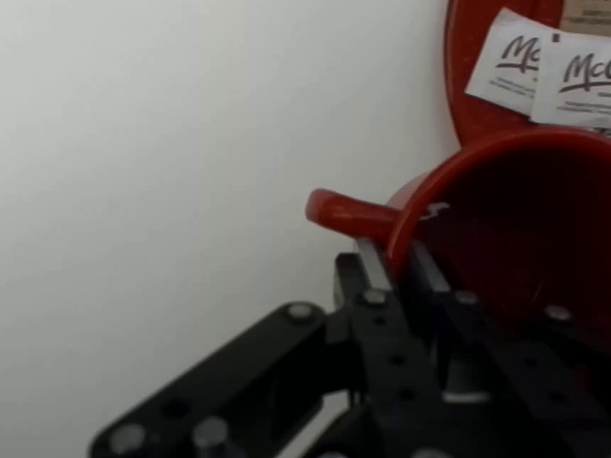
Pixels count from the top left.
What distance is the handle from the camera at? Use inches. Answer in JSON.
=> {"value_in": 6.8}
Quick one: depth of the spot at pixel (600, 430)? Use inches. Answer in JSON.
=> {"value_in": 3.1}
